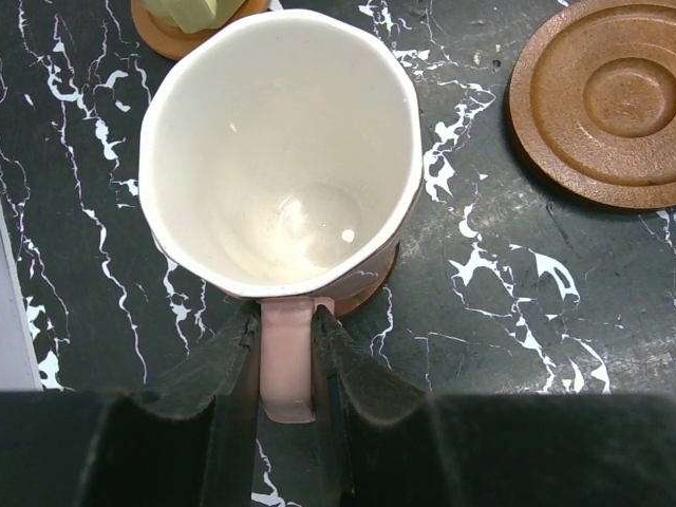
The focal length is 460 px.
Question: how much do we shift the wrist sideways to center the fingers on the ringed wooden coaster near column 628, row 85
Answer: Right by 6.5 in

Question: Question for the scene: gripper goes 10 in ahead in its facing direction — is the ringed wooden coaster near column 628, row 85 still beyond it?
Answer: No

